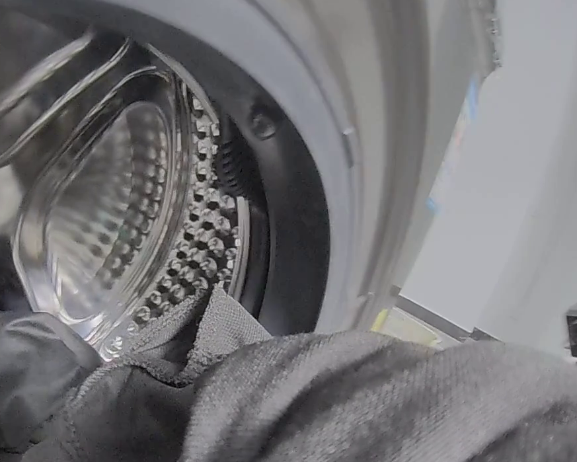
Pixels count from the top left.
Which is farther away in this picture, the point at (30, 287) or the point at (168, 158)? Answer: the point at (168, 158)
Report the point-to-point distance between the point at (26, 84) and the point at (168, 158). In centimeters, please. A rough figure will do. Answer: 21 cm
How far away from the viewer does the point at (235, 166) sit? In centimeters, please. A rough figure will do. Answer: 18 cm
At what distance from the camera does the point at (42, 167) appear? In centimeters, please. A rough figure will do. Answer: 27 cm
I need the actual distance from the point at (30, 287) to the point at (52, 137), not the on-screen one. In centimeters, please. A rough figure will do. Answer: 16 cm
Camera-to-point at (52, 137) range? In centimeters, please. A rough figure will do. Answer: 27 cm
